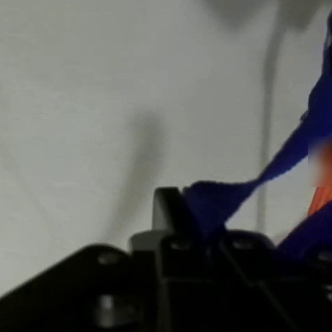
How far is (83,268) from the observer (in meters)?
0.114

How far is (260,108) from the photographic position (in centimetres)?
79.1

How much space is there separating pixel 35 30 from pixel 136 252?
0.527 meters

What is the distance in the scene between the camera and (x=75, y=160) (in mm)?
585

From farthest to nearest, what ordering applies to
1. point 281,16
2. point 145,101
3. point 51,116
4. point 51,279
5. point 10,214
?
point 281,16 > point 145,101 > point 51,116 > point 10,214 > point 51,279

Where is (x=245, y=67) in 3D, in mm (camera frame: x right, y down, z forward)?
(115, -146, 800)

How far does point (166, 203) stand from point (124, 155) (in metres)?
0.475

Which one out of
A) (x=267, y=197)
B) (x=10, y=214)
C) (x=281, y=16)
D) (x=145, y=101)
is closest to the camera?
(x=10, y=214)

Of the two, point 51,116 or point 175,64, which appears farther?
point 175,64

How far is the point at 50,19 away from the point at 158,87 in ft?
0.535

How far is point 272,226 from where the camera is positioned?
73.7 centimetres

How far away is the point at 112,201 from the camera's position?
1.962ft

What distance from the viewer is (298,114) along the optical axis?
0.836 meters

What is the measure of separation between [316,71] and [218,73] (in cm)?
21.3

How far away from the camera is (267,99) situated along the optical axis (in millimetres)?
805

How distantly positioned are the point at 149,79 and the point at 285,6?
33.6cm

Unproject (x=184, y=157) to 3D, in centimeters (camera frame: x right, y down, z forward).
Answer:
(2.2, -1.1, 68.0)

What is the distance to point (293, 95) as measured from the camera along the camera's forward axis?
843 mm

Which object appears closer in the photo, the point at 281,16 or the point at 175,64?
the point at 175,64

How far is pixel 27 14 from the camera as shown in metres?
0.606

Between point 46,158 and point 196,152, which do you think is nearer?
point 46,158

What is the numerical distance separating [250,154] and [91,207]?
0.878 ft

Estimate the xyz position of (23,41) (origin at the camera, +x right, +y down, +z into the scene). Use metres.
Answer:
(-0.165, -0.145, 0.592)
